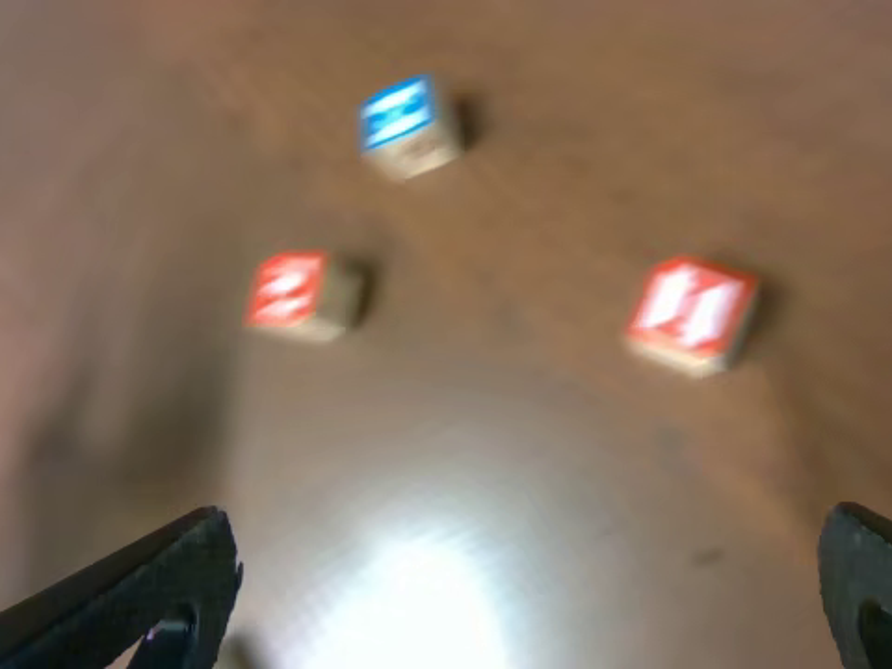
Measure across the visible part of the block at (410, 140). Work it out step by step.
Physical span ≈ 4.0 cm
Opposite edges: (389, 87), (423, 172)
Span in pixels = sqrt((423 - 389)^2 + (172 - 87)^2) = 92 px
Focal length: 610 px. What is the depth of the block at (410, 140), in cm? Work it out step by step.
Distance = focal length * physical span / span in pixels = 610 * 4.0 / 92 = 26.5 cm
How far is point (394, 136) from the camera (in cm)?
27.0
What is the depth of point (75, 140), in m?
0.404
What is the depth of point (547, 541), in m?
0.231
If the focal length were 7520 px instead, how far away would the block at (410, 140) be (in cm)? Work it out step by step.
Distance = focal length * physical span / span in pixels = 7520 * 4.0 / 92 = 327.0 cm
